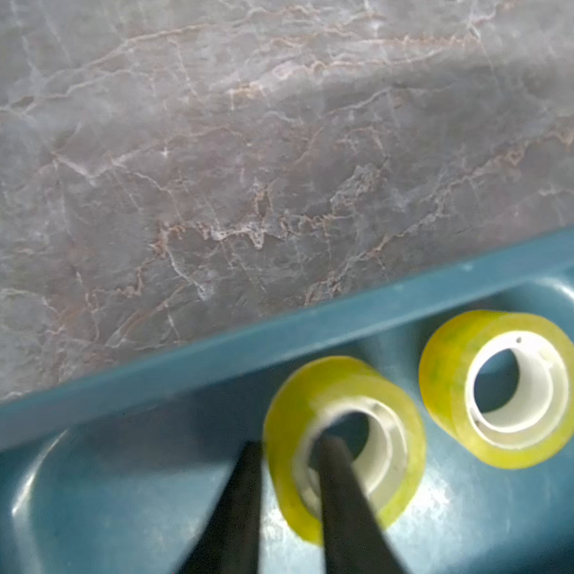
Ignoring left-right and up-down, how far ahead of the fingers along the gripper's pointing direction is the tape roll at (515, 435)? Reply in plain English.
Approximately 1.0 centimeters.
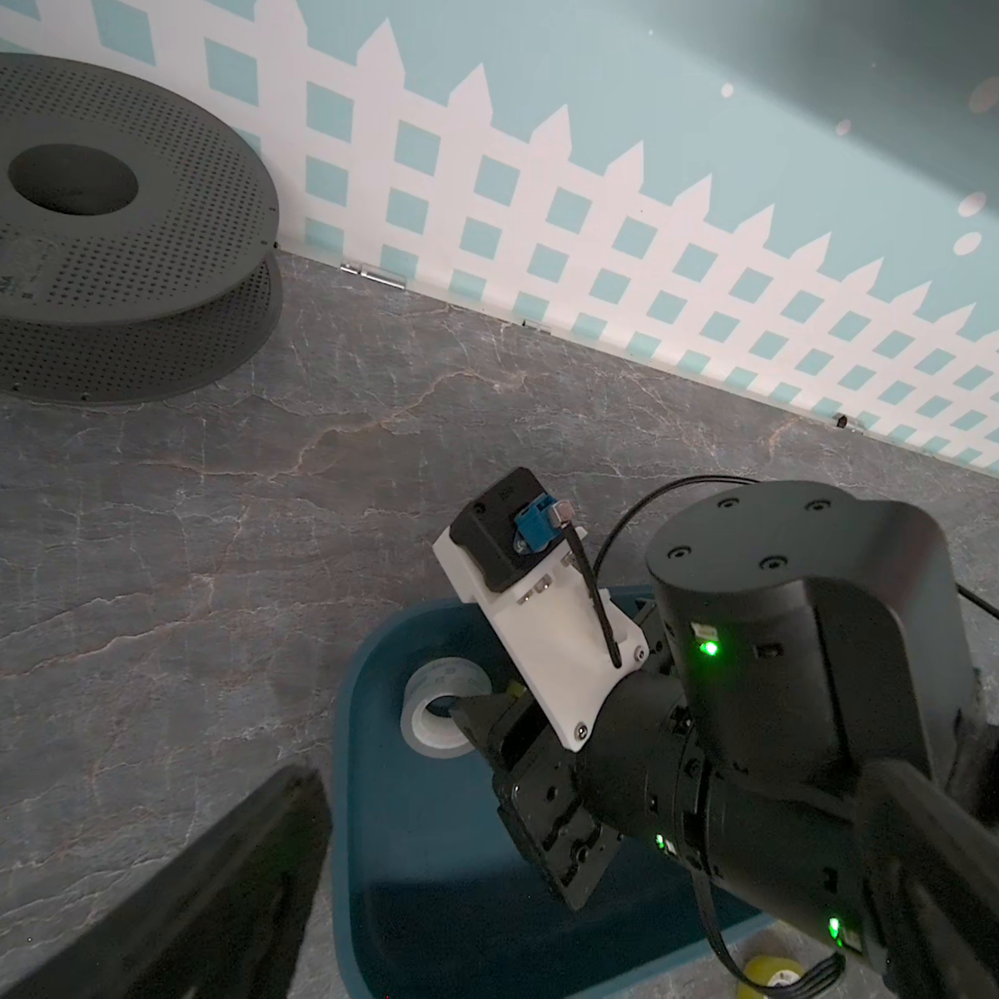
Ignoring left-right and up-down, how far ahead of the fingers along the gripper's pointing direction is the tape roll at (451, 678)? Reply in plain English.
Approximately 17.0 centimeters.
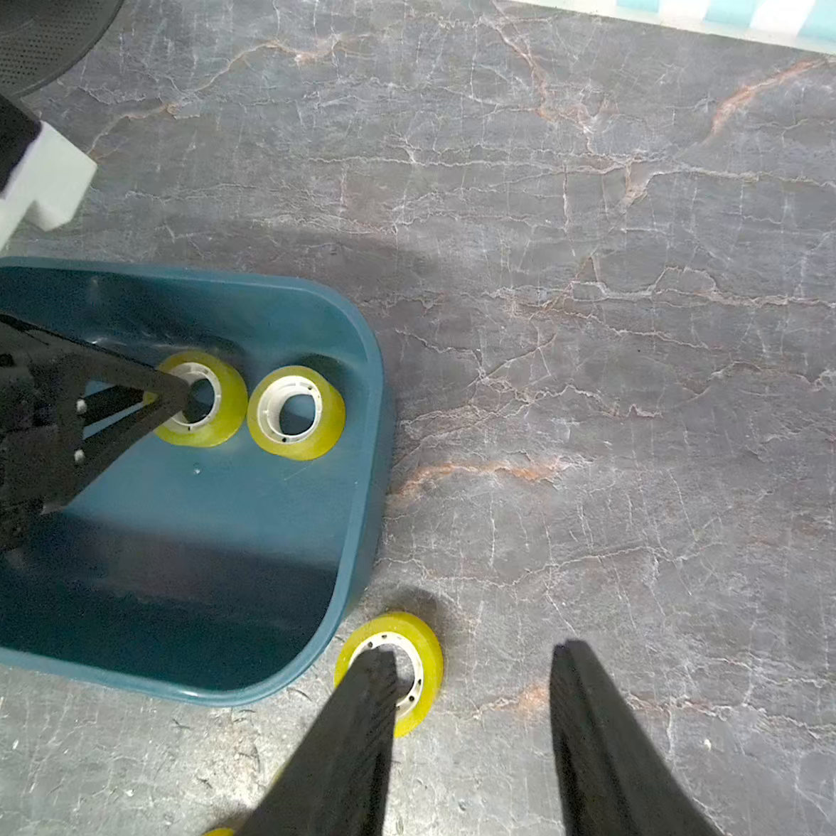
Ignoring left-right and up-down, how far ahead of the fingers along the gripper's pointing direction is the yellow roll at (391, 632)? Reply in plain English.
Approximately 9.6 centimeters.
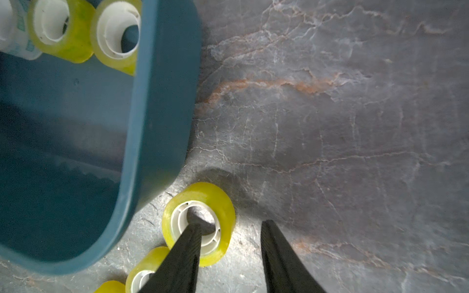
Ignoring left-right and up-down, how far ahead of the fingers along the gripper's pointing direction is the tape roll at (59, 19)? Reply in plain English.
Approximately 9.0 centimeters.
